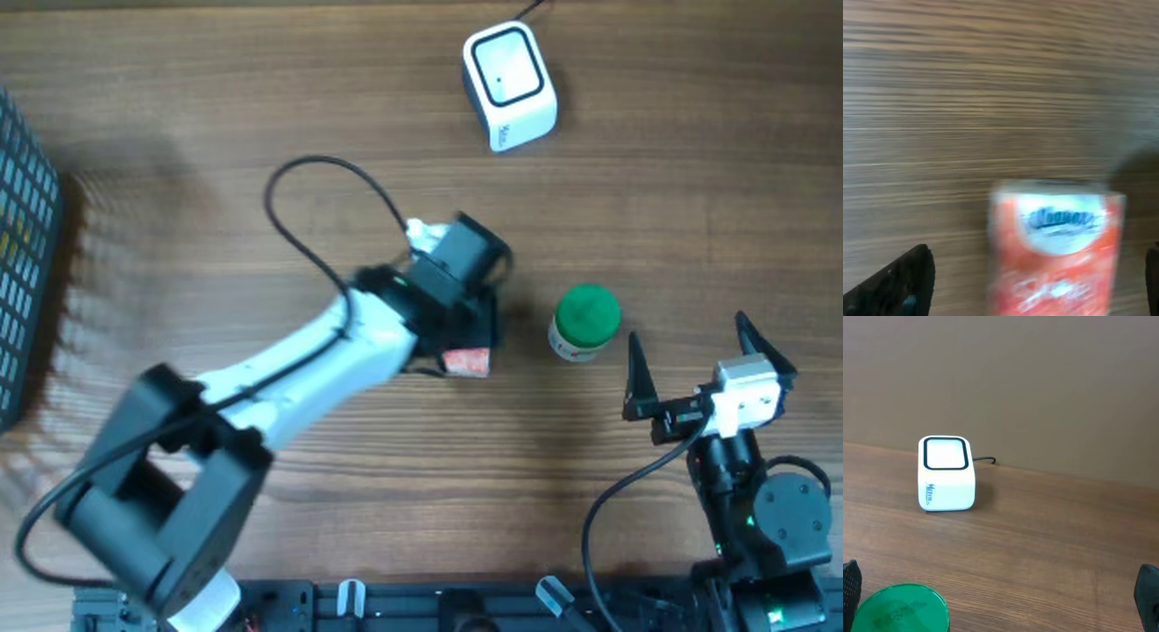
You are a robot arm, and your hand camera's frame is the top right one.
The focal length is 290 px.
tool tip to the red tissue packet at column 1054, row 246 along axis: 15 millimetres
